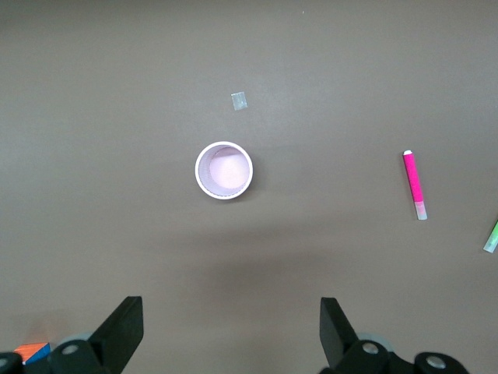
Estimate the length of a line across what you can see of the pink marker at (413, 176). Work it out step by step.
Actual size ≈ 13.4 cm
Edges: (407, 150), (423, 219)
Apparent size = √((423 - 407)² + (219 - 150)²) = 71 px
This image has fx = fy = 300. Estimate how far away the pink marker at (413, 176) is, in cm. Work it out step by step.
Distance = focal length · actual size / apparent size = 300 · 13.4 / 71 = 56.6 cm
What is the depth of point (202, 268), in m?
0.588
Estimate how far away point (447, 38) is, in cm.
52.4
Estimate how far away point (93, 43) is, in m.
0.543
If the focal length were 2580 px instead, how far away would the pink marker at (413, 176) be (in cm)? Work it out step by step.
Distance = focal length · actual size / apparent size = 2580 · 13.4 / 71 = 486.9 cm
